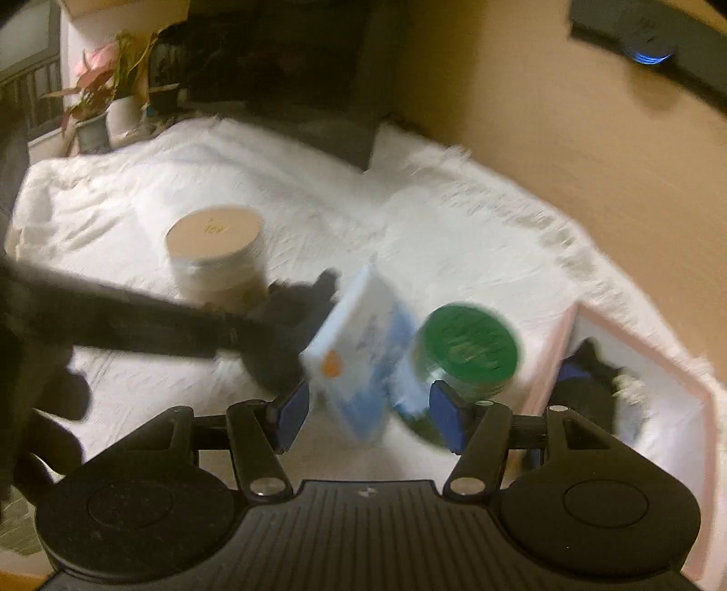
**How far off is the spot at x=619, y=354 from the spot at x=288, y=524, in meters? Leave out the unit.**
0.294

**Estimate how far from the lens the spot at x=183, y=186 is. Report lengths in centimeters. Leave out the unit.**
37.2

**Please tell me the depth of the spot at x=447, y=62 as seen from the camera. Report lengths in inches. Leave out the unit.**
13.1

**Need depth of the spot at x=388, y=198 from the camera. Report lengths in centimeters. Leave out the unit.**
38.0

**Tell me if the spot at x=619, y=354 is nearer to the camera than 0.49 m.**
Yes

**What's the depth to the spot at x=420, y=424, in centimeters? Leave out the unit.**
18.4

